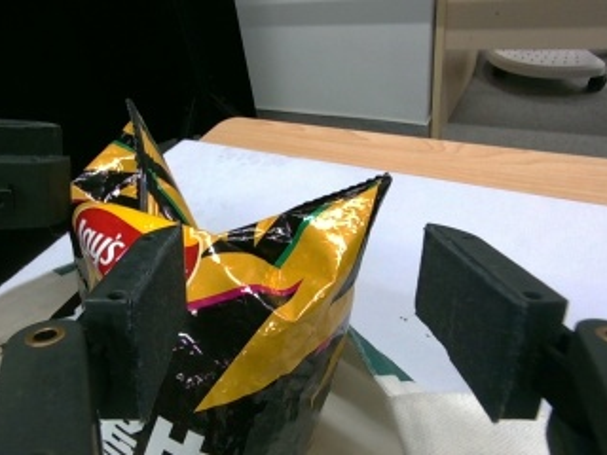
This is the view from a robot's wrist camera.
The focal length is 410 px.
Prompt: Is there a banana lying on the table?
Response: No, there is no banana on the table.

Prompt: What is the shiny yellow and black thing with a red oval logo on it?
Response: It is a bag of Lay's chips.

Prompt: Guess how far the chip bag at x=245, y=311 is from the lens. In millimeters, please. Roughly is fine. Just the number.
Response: 114

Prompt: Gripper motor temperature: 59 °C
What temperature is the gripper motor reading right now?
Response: 59 °C

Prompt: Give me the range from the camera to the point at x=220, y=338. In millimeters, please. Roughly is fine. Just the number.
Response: 114

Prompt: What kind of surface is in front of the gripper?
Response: A white tabletop with a wood-look edge

